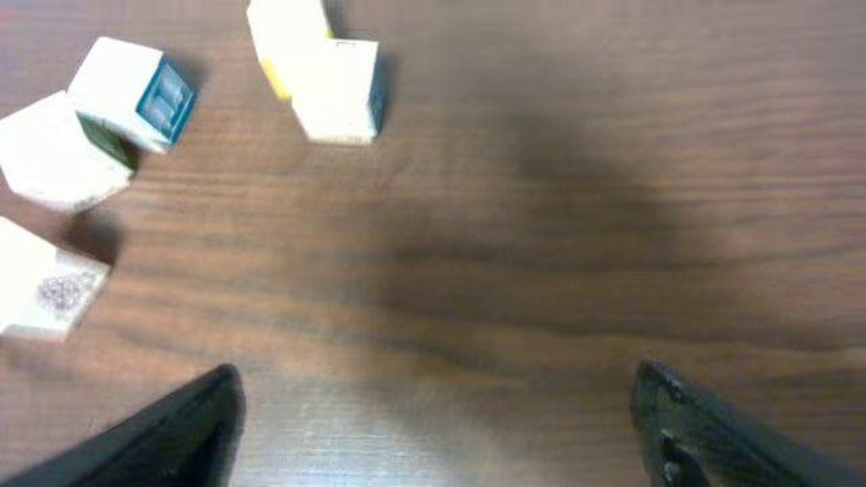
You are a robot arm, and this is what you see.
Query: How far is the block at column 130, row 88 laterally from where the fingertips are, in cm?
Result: Left 12.3 centimetres.
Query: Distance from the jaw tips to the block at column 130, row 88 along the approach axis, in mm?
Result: About 116 millimetres.
